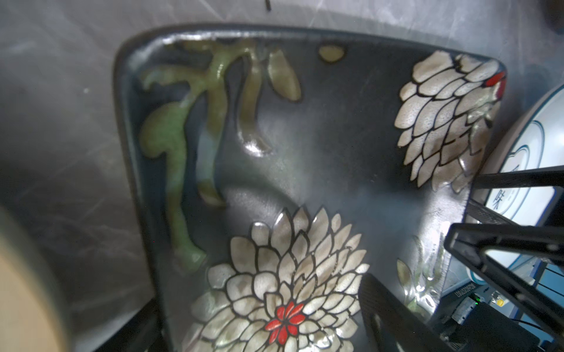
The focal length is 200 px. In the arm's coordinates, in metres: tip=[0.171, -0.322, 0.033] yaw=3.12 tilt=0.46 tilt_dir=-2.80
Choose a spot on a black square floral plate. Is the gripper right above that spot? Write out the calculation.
Black square floral plate: pixel (305, 152)
Spot straight below the gripper: (263, 269)
Offset right in the picture ≈ 0.021 m
Offset up in the picture ≈ 0.056 m
Picture right, in the arm's axes = (cos(yaw), sin(yaw)) = (cos(3.12), sin(3.12)) = (-1.000, 0.022)
Picture up, in the arm's axes = (-sin(yaw), cos(yaw)) = (-0.022, -1.000)
Move = offset right * picture right + offset up * picture up = 0.021 * (-1.000, 0.022) + 0.056 * (-0.022, -1.000) = (-0.022, -0.056) m
Goal = tip + move = (0.171, -0.322) + (-0.022, -0.056) = (0.149, -0.378) m
Distance to move = sqrt((-0.022)^2 + (-0.056)^2) = 0.060 m
Lined up (within 0.02 m)? 0.060 >= 0.02, so no
